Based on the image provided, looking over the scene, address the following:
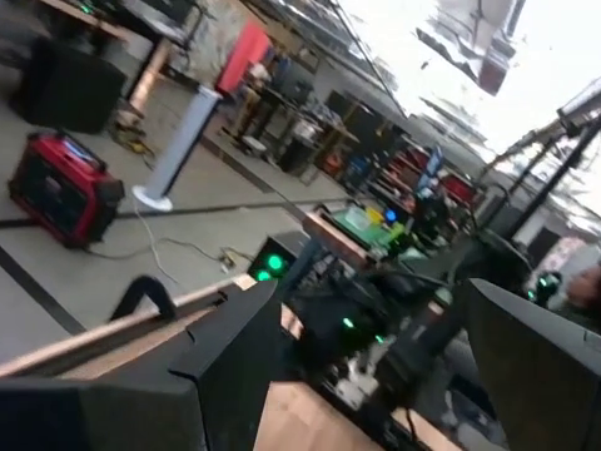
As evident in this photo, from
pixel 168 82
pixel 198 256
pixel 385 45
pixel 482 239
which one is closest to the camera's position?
pixel 482 239

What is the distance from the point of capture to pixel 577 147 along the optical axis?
1.464 m

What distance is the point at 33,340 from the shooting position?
1582 millimetres

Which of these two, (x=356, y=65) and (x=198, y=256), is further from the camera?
(x=356, y=65)

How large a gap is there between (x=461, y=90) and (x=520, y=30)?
980 mm

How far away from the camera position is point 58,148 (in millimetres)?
2070

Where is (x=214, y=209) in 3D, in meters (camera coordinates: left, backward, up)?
(0.730, -3.602, 0.134)

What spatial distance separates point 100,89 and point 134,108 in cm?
88.8

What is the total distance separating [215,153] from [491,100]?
3.224 m

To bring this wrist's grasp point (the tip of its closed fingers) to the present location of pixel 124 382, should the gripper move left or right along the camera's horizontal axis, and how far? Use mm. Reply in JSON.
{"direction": "left", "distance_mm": 46}

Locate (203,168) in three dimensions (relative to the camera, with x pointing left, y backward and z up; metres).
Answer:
(0.992, -4.332, 0.590)

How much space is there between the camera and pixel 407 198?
3.135m

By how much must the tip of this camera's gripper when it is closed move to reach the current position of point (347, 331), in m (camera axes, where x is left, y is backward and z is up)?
(-0.038, -0.393, -0.112)

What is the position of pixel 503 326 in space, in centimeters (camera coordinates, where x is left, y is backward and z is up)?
(-4.2, -8.0, -2.1)

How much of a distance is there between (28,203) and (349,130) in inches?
144.04

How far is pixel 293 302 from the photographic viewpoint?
1.950ft

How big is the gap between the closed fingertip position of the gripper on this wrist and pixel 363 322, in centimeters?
40.8

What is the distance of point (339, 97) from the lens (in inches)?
195.38

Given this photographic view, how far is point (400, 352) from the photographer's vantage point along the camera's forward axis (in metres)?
0.687

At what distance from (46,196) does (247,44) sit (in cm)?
327.4

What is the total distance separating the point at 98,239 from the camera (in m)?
2.173

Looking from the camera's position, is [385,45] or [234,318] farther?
[385,45]

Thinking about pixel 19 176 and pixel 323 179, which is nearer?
pixel 19 176

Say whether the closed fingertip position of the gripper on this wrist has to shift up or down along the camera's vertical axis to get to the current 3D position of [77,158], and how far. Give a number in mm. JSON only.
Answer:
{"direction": "up", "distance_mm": 345}

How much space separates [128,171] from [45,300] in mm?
1705

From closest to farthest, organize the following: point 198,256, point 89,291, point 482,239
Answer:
point 482,239
point 89,291
point 198,256

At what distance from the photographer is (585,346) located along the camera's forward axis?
0.209 feet
